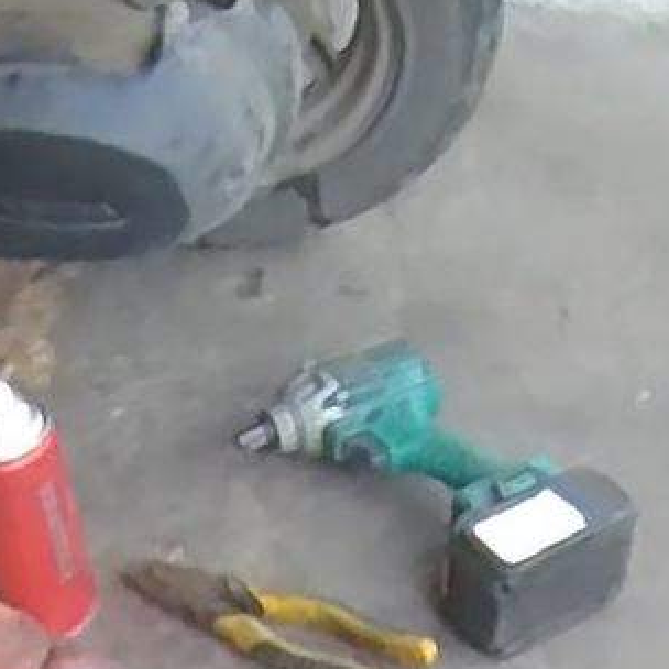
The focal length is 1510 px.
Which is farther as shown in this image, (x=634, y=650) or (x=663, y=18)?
(x=663, y=18)

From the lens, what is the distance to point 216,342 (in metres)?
1.093

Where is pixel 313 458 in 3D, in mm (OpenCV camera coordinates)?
(-13, 79, 965)

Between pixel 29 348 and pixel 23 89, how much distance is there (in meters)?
0.259

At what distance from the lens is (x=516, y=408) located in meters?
1.032

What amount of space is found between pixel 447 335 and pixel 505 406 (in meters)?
0.088

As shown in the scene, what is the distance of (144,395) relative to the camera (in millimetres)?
1055

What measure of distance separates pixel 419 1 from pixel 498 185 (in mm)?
274

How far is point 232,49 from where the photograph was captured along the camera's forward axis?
0.926 metres

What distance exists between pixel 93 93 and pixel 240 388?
249mm

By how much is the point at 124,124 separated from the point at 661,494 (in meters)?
0.416

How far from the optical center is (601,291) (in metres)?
1.145

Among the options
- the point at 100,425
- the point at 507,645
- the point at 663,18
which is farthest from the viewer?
the point at 663,18

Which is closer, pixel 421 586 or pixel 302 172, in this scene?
pixel 421 586

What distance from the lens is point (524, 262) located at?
1.167 m

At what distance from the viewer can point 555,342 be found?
3.601 feet

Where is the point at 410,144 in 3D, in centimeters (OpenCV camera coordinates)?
(5.5, -13.8, 109.0)

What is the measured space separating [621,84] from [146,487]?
2.216ft

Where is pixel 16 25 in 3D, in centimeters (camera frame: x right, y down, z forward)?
(-18.6, -18.3, 90.4)

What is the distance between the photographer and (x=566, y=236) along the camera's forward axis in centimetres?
119.4

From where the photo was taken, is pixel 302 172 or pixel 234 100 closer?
pixel 234 100

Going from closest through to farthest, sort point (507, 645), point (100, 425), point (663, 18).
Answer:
point (507, 645) → point (100, 425) → point (663, 18)

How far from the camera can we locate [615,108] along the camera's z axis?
1.360m
